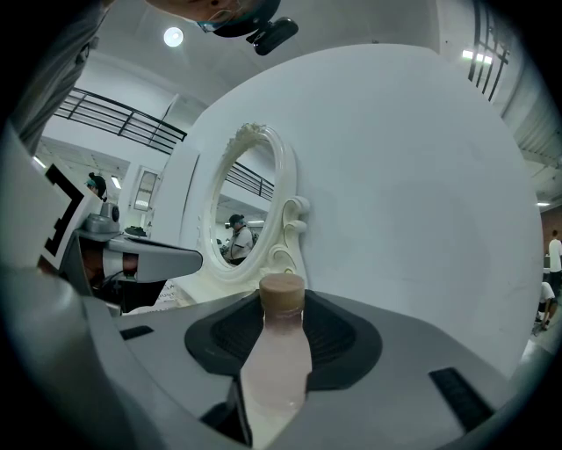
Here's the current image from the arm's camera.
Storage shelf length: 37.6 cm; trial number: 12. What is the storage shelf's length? 37.6 cm
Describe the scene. A fisheye view shows a grey and black gripper in front of a large white panel and an ornate white-framed oval mirror. A person leans in at the top, and a person wearing a dark cap shows in the mirror. The surroundings look like a bright indoor space with white walls, black railings and ceiling lights, with more people at the right edge.
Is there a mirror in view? Yes, there is an oval mirror with an ornate white frame.
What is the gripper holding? It is holding a pale, translucent bottle-like object with a tan top.
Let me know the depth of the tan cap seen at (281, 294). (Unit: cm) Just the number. 8.3
